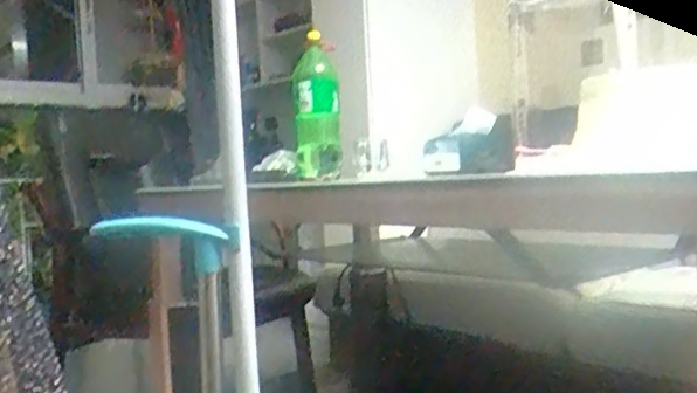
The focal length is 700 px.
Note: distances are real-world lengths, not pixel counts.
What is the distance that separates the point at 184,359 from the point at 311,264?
63.12 inches

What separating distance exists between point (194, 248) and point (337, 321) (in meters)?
1.664

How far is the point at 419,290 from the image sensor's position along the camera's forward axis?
1871 millimetres

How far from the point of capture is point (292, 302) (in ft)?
7.581

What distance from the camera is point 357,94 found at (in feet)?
7.520

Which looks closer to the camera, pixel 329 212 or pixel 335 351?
pixel 329 212

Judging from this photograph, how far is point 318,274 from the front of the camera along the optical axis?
2193mm

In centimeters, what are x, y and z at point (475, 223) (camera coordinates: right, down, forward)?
(15.7, 3.4, 86.5)

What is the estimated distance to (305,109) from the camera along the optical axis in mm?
1461

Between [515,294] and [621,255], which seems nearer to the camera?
[621,255]

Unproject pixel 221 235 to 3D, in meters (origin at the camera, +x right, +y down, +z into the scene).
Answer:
(-0.102, 0.031, 0.559)

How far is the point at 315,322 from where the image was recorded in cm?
228.0

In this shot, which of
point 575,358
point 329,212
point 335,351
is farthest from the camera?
point 335,351

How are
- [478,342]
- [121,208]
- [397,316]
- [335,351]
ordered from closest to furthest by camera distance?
[121,208]
[478,342]
[397,316]
[335,351]

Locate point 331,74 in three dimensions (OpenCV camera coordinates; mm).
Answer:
(-37, -265, 1513)

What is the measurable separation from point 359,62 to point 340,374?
1.050m

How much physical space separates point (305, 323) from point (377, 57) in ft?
3.029

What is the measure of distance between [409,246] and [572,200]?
3.546 feet

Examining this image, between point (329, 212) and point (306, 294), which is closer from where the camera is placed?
point (329, 212)

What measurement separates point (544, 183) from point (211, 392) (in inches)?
16.00

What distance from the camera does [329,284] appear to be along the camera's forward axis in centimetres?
216.3

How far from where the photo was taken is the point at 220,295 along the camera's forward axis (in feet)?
1.878

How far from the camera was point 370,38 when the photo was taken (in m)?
2.419
